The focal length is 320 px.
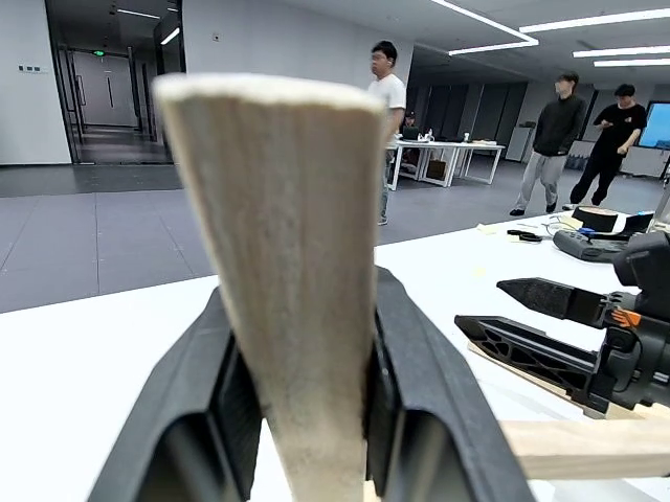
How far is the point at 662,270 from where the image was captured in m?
0.182

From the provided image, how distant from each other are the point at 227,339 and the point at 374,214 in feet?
0.120

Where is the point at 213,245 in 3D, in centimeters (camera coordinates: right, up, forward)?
(-1.9, 0.3, 5.2)

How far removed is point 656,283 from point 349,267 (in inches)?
9.03

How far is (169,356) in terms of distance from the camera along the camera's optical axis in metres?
0.060

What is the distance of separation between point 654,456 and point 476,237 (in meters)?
0.643

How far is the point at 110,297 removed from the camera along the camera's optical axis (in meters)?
0.402

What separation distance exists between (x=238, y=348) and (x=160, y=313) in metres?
0.374

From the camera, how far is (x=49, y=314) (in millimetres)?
361

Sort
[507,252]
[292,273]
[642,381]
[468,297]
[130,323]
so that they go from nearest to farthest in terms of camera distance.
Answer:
1. [292,273]
2. [642,381]
3. [130,323]
4. [468,297]
5. [507,252]

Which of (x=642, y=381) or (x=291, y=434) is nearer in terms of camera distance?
(x=291, y=434)

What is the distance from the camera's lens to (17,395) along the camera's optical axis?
0.865 ft

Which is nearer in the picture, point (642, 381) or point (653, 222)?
point (642, 381)

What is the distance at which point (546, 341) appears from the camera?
0.215 metres

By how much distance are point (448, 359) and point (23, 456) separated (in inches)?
12.39

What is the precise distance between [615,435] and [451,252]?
1.644 ft

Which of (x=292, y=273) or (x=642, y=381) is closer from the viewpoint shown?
(x=292, y=273)

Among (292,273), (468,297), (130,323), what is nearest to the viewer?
(292,273)

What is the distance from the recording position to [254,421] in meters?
0.068

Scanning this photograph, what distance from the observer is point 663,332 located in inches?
7.12

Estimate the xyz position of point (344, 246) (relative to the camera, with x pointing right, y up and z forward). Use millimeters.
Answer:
(3, 3, 53)

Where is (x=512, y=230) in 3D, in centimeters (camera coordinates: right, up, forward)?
(47.4, 8.1, 82.2)

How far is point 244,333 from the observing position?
0.058 meters
